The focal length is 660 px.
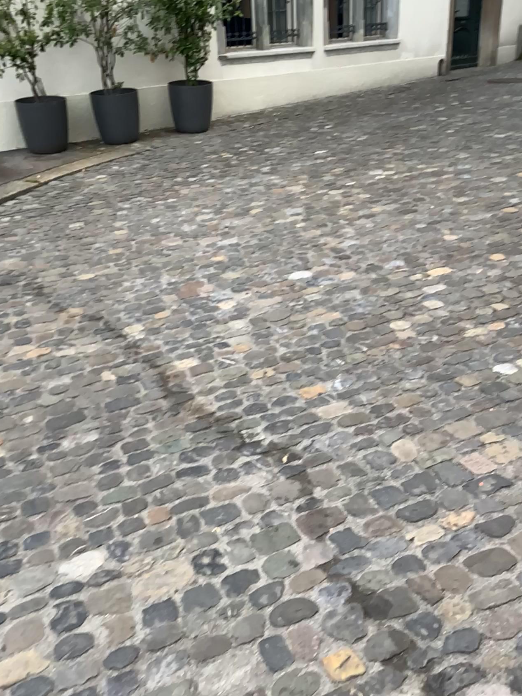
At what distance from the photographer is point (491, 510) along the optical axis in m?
1.97

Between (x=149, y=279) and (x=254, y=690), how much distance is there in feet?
8.80

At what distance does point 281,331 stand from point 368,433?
34.7 inches

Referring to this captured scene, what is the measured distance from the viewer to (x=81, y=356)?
3081 millimetres

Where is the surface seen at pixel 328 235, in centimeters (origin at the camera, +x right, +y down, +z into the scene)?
(44, -73, 427)

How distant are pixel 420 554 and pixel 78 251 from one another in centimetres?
329

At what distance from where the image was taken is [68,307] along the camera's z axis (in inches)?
141

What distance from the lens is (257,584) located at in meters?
1.80

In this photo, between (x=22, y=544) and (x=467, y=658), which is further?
(x=22, y=544)

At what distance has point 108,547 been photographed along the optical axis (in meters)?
1.97

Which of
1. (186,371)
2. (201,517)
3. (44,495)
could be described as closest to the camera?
(201,517)

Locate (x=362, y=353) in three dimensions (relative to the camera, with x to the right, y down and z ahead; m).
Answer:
(0.44, 0.02, 2.88)

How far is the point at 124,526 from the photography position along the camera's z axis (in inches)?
80.4

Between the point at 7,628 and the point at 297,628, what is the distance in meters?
0.75

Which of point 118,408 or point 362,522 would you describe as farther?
point 118,408

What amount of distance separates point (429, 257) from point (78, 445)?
91.1 inches

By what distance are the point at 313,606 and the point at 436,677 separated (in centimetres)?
34

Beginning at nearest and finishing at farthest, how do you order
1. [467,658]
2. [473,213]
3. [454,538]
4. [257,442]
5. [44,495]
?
[467,658] → [454,538] → [44,495] → [257,442] → [473,213]

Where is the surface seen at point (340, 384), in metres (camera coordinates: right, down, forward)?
(0.32, 0.15, 2.67)

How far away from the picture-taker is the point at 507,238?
394cm

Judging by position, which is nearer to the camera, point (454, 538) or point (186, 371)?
point (454, 538)

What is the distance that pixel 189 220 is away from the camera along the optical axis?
481 cm

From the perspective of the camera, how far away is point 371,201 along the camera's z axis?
496cm
